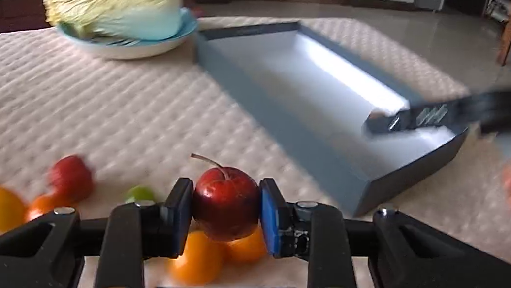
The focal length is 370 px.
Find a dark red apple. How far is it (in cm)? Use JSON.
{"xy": [225, 209], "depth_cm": 13.8}
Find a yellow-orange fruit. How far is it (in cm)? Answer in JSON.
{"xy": [2, 209], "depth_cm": 20.5}
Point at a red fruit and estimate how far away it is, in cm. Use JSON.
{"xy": [71, 178], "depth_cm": 24.2}
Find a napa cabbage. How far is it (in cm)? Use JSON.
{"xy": [117, 17], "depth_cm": 46.6}
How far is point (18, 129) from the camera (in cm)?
31.4
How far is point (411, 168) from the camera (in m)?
0.27
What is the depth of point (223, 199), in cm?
13.9
